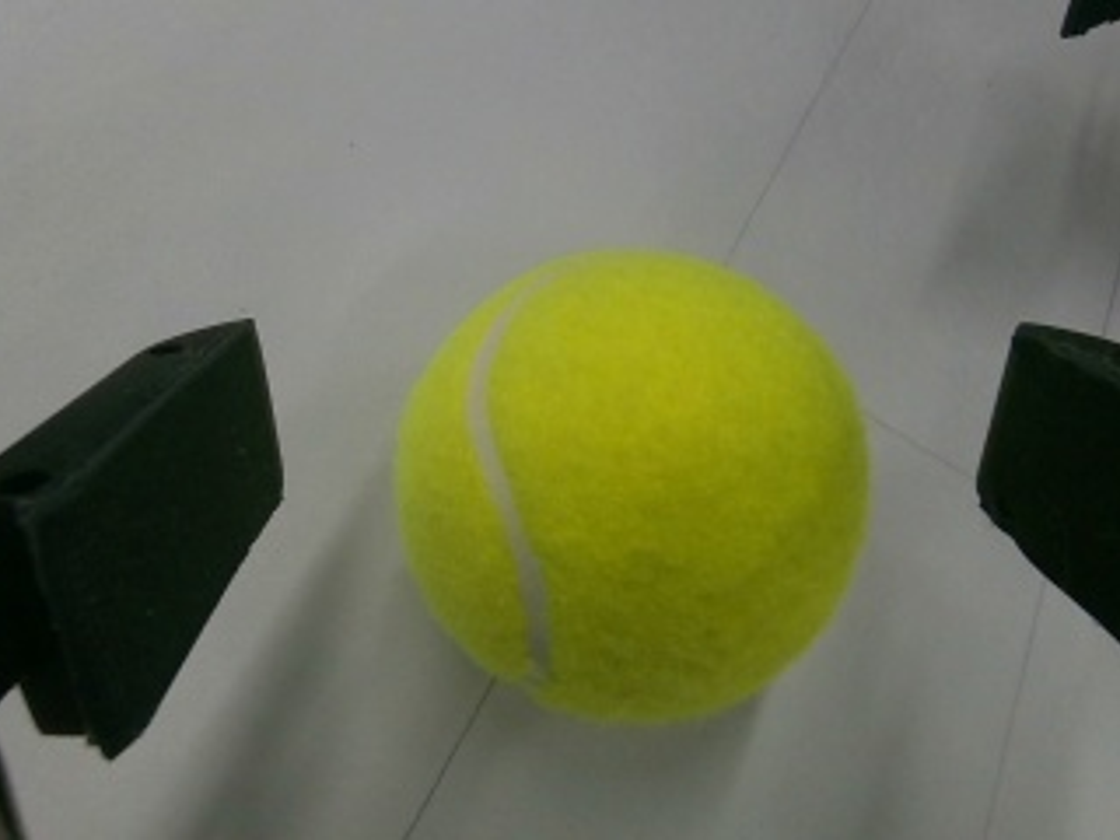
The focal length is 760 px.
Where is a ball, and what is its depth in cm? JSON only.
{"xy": [631, 484], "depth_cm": 8.1}
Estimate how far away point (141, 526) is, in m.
0.068
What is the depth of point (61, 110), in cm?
15.0
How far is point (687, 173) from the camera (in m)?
0.183
